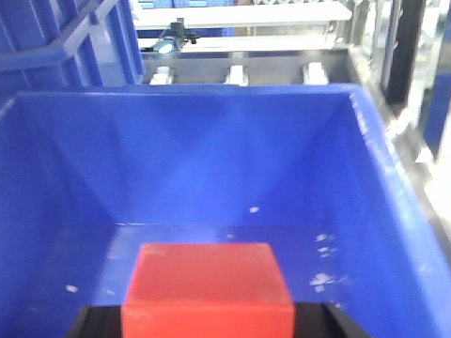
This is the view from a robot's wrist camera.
Query: Which direction, right or left, would a camera pan that heads toward the blue bin near [28, 222]?
Result: left
Query: Imagine arms parked at each side of the frame. Which arm, left or right, would need to stretch more to reach the blue bin near [28, 222]?
Result: right
